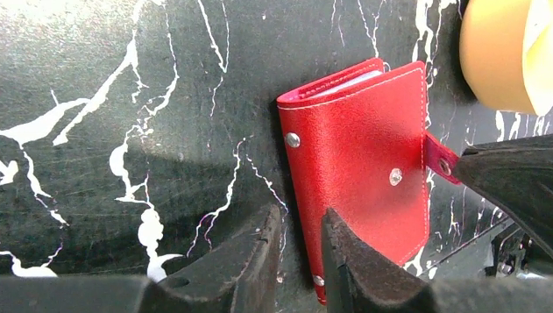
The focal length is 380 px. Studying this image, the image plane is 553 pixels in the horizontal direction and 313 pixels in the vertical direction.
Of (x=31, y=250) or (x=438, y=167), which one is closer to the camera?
(x=31, y=250)

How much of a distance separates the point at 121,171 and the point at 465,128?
24.6 cm

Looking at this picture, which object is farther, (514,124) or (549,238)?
(514,124)

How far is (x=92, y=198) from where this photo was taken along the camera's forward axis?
0.383 feet

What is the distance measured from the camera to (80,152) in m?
0.112

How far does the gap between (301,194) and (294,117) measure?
0.113 feet

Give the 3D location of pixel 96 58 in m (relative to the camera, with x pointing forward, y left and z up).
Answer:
(0.111, 0.050, 0.028)

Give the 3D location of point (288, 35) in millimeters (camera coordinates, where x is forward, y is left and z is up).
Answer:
(153, -5, 48)

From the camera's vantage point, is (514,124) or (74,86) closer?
(74,86)

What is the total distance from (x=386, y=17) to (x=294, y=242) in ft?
0.398

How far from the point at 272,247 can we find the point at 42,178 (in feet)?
0.226

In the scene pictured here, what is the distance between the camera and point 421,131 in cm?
18.5

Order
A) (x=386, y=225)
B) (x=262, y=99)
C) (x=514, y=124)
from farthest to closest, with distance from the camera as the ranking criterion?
(x=514, y=124), (x=386, y=225), (x=262, y=99)

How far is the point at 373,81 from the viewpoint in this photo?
156mm

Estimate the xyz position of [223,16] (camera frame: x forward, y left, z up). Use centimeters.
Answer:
(13.4, 1.8, 4.8)

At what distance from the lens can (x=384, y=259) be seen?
9.1 centimetres

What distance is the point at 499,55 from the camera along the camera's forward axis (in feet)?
0.713

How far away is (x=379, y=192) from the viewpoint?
176 mm

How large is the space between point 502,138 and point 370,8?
0.742ft

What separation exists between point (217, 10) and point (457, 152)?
0.705ft

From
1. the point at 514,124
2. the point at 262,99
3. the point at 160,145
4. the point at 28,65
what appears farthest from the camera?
the point at 514,124

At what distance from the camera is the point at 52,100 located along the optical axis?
10.6 centimetres

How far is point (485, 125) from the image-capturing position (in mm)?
296
